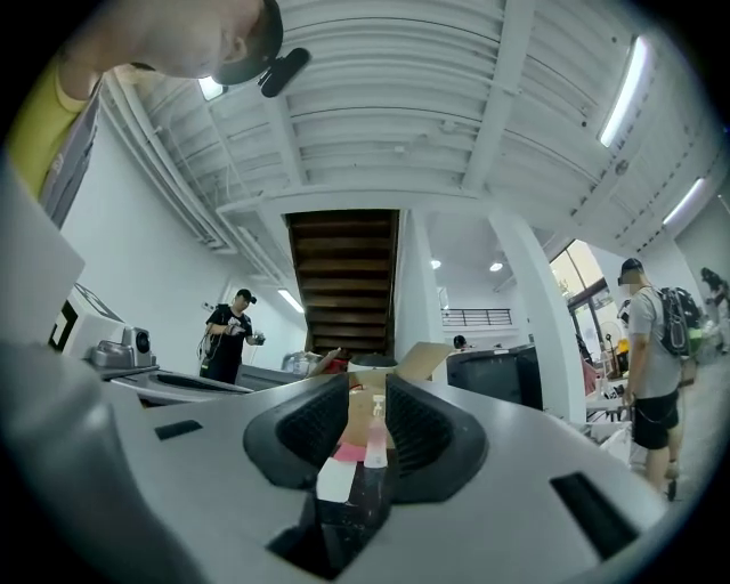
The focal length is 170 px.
Prompt: Point to a pink pump bottle, then give the depth in metres.
Response: <374, 438>, 0.5 meters

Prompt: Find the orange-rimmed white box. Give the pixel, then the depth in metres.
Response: not in this picture

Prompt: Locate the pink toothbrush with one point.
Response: pink toothbrush not found

